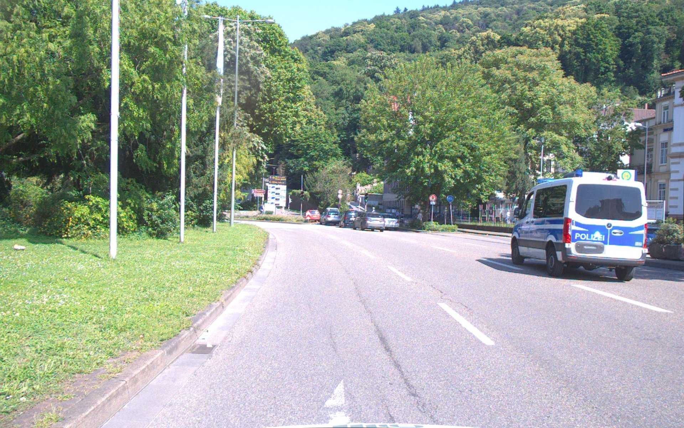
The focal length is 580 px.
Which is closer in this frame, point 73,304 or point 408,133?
point 73,304

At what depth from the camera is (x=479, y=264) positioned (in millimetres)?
16602

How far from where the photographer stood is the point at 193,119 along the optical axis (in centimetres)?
2112

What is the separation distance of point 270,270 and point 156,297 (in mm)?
5933

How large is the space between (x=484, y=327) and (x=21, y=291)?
644 centimetres

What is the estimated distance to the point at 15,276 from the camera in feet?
31.1

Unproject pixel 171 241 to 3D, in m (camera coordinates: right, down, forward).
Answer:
(-6.12, 1.03, 20.01)

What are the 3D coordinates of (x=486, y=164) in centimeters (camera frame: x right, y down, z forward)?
(1178, -370, 4892)

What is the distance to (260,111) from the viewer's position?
7916cm

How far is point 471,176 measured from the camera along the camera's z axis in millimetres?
49683

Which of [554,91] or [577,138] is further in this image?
[577,138]

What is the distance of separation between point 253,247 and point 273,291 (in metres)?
8.70

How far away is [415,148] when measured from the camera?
4908 cm

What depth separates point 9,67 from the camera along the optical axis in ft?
44.5

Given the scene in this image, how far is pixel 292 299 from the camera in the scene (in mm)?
9835

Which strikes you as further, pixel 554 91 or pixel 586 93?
pixel 586 93

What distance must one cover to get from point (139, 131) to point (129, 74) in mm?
3156

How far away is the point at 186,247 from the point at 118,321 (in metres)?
12.1

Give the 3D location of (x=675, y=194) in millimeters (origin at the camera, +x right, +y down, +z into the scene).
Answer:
(24595, -1129, 43191)

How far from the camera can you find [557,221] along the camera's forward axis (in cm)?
1411

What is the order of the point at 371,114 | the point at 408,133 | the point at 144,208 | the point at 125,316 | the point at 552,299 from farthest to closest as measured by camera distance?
1. the point at 371,114
2. the point at 408,133
3. the point at 144,208
4. the point at 552,299
5. the point at 125,316

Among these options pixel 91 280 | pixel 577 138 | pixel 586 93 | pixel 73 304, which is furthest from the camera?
pixel 577 138

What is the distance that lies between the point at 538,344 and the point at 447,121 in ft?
141
